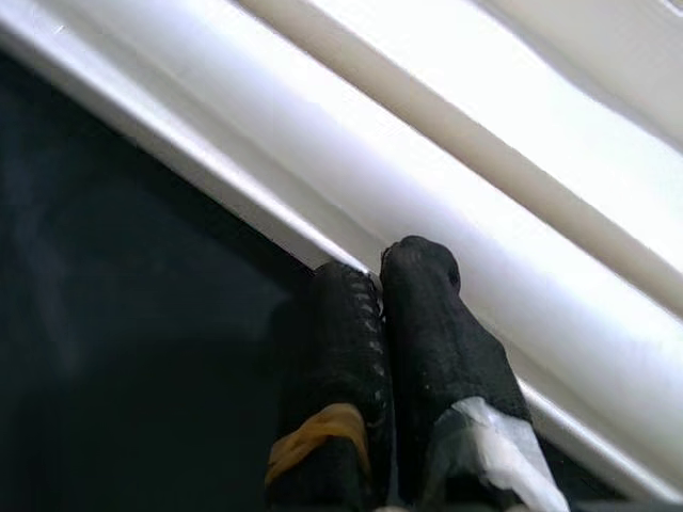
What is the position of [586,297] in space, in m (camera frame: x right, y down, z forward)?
(0.054, 0.010, 0.096)

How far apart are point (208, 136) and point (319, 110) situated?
3.1cm

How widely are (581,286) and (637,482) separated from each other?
0.046 meters

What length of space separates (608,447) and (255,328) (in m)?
0.089

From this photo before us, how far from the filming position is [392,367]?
0.214 feet

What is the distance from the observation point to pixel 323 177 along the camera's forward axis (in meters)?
0.110

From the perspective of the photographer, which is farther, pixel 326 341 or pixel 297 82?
pixel 297 82

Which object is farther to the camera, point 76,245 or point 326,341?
point 76,245

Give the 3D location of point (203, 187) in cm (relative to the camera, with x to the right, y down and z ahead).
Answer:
(-3.9, -1.8, 12.0)

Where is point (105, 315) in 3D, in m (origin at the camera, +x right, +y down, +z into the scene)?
(-0.064, 0.017, 0.117)

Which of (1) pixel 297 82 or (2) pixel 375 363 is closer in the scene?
(2) pixel 375 363

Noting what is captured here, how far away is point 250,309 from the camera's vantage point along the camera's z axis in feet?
0.391

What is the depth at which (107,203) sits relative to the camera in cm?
12.1

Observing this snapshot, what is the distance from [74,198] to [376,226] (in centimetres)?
8.5

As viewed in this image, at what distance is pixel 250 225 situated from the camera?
0.122 metres

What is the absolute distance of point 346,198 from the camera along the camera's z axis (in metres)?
0.109

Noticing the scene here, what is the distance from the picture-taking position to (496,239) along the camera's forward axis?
9.7 cm

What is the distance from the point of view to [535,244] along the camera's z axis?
97mm

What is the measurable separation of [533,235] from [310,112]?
0.060 metres

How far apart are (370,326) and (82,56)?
0.111 m

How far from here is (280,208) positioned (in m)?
0.110
